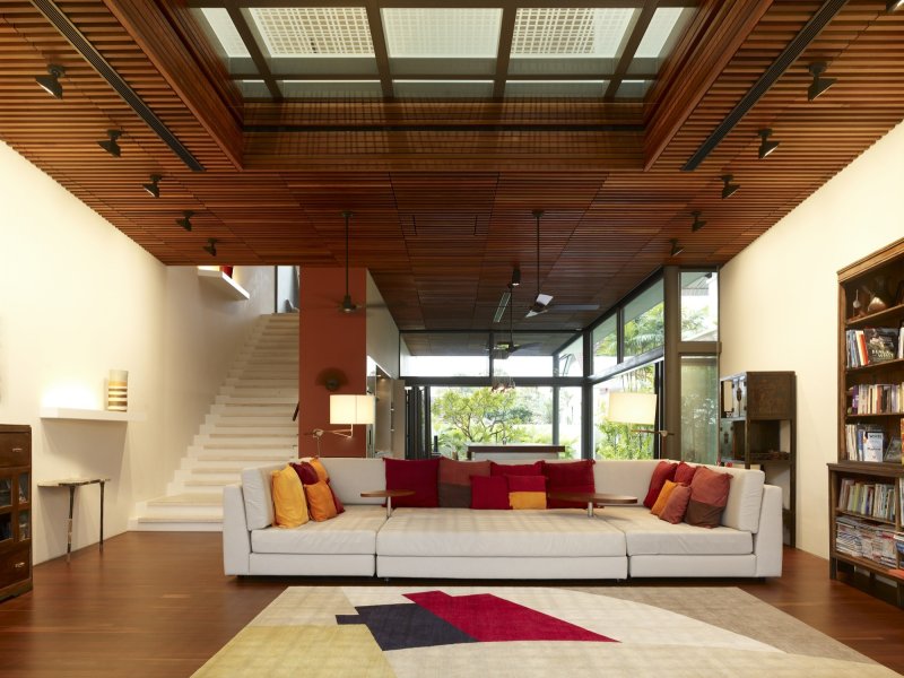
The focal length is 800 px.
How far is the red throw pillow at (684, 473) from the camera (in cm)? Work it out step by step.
Edge pixels: (687, 463), (680, 484)
True size: about 17.6 cm
Apparent size = sqrt((687 - 680)^2 + (484 - 463)^2) = 22 px
Distance from the camera = focal length * true size / apparent size = 800 * 17.6 / 22 = 640.0 cm
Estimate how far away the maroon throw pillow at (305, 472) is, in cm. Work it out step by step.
Edge pixels: (289, 464), (318, 480)
True size: about 26.5 cm
Apparent size = sqrt((318 - 289)^2 + (480 - 464)^2) = 33 px
Distance from the camera = focal length * true size / apparent size = 800 * 26.5 / 33 = 642.4 cm
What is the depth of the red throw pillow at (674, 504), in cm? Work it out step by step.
Edge pixels: (684, 485), (669, 523)
True size: about 30.6 cm
Apparent size = sqrt((684 - 669)^2 + (523 - 485)^2) = 41 px
Distance from the camera = focal length * true size / apparent size = 800 * 30.6 / 41 = 597.1 cm
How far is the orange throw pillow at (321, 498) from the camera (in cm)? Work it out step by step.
Edge pixels: (315, 483), (325, 520)
True size: about 30.1 cm
Apparent size = sqrt((325 - 315)^2 + (520 - 483)^2) = 38 px
Distance from the camera = focal length * true size / apparent size = 800 * 30.1 / 38 = 633.7 cm
